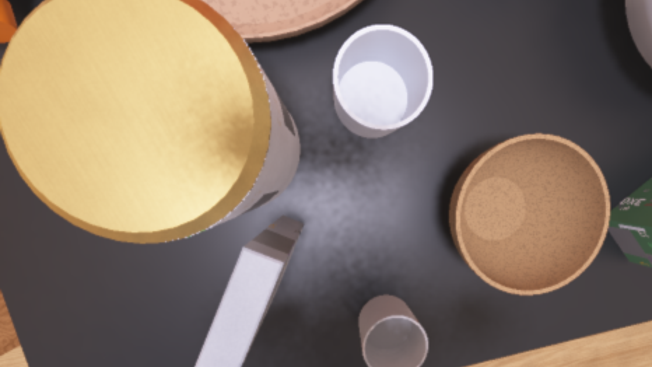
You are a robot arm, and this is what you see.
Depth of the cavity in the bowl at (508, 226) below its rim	4.1 centimeters
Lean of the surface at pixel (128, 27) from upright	90°
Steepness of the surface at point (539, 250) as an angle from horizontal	59°
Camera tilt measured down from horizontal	89°
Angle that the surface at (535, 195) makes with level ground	48°
